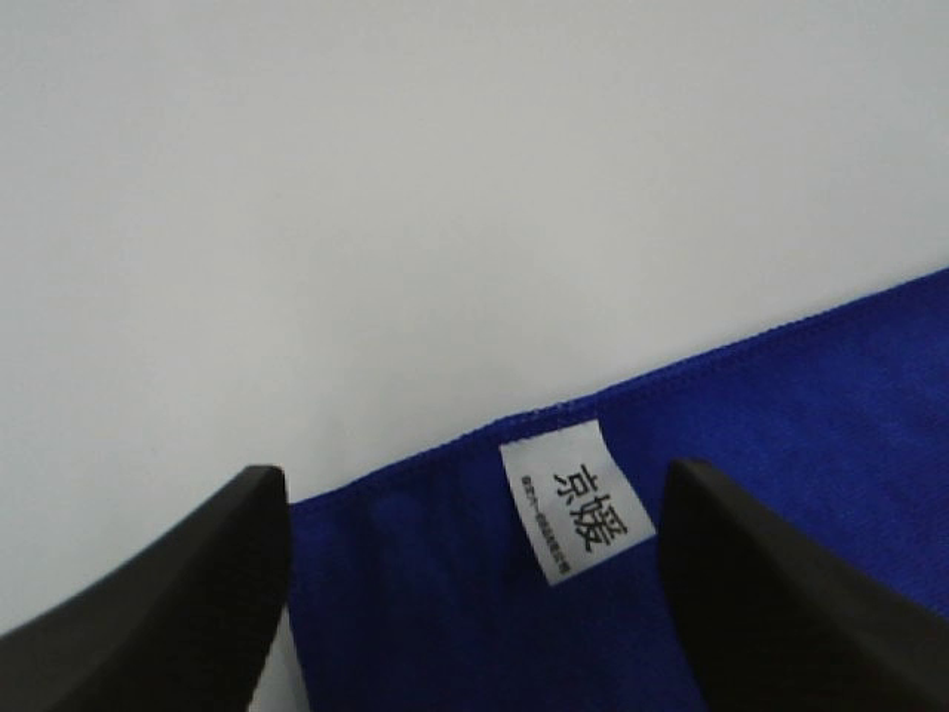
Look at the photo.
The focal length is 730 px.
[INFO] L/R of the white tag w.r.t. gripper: right
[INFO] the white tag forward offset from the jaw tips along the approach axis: 4.7 centimetres
